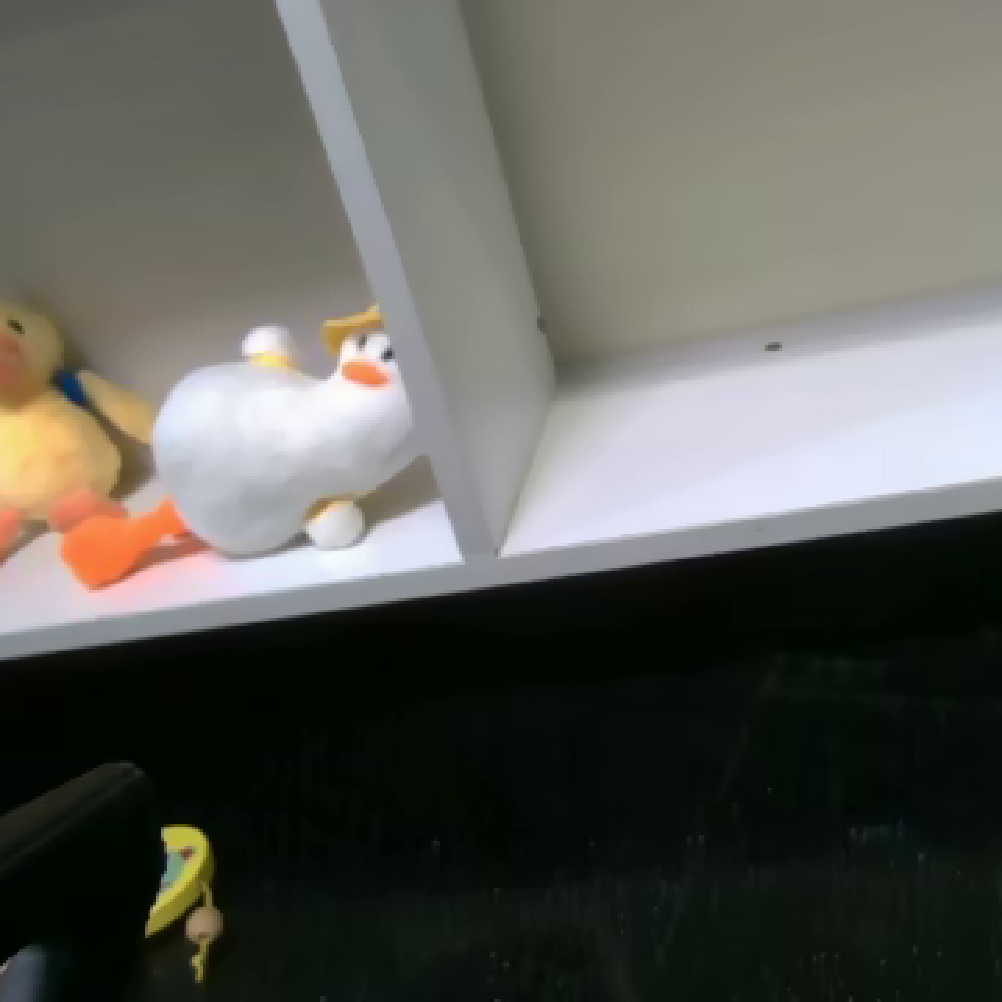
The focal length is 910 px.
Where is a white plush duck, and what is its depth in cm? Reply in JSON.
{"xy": [279, 443], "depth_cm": 34.1}
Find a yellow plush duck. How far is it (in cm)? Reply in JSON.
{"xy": [26, 427], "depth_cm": 42.9}
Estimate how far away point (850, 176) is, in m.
0.450
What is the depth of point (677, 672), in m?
0.377
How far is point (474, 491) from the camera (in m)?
0.315
